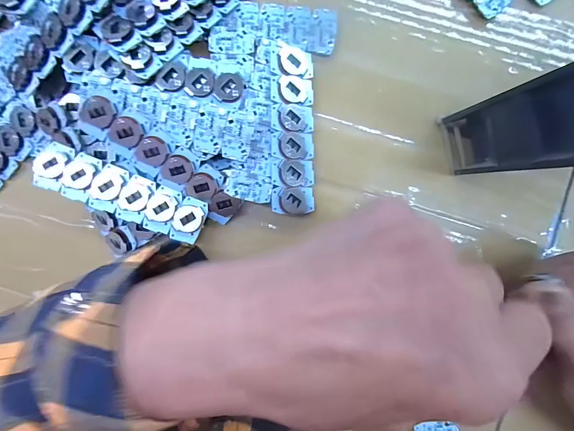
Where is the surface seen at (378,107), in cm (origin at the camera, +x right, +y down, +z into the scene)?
(6.6, -7.7, 21.2)

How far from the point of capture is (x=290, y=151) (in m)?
0.195

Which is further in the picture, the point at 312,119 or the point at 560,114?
the point at 312,119

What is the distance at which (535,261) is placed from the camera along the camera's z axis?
179mm

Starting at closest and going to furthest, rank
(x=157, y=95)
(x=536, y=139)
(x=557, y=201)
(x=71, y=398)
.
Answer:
(x=71, y=398), (x=536, y=139), (x=157, y=95), (x=557, y=201)

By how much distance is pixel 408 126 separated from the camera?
0.692 feet

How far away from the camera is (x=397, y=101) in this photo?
20.8 centimetres

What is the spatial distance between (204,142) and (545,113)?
6.96 inches

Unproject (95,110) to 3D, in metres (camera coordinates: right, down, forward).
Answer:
(-0.113, -0.062, 0.174)

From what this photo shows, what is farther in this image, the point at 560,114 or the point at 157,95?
the point at 157,95

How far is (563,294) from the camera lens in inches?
5.72

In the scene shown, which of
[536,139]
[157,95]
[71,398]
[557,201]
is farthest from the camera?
[557,201]

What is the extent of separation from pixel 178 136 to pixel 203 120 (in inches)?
0.75

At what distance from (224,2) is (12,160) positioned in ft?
0.607

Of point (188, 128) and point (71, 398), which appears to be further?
point (188, 128)

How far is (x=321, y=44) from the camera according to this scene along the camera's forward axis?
0.204 m

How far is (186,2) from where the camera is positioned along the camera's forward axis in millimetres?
186

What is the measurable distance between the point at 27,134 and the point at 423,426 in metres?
0.338

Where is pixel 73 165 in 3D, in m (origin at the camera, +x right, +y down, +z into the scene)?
(-0.135, -0.032, 0.188)

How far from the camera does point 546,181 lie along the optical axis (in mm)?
203

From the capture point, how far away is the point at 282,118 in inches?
7.60

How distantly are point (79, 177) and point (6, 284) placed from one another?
0.461 feet

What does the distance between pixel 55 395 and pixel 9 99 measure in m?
0.202
